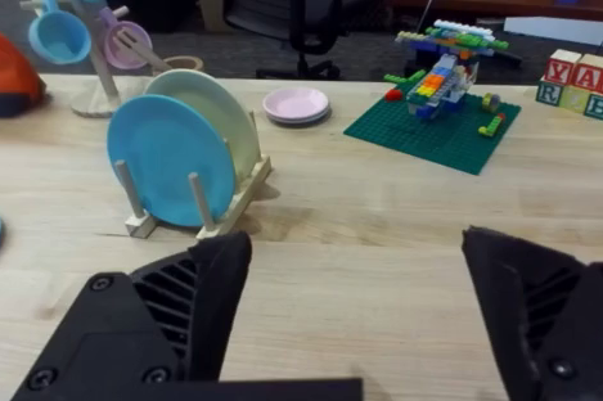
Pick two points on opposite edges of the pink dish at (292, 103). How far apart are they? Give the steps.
Physical size ≈ 7.9 cm
Opposite edges: (262, 104), (328, 104)
Apparent size = 328 − 262 = 66 px
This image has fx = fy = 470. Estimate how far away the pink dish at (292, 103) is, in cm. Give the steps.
Depth = focal length × physical size ÷ apparent size = 470 × 7.9 ÷ 66 = 56.3 cm
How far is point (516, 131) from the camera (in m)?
0.541
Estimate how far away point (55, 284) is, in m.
0.370
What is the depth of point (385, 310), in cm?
35.0
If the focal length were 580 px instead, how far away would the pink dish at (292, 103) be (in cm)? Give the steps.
Depth = focal length × physical size ÷ apparent size = 580 × 7.9 ÷ 66 = 69.4 cm
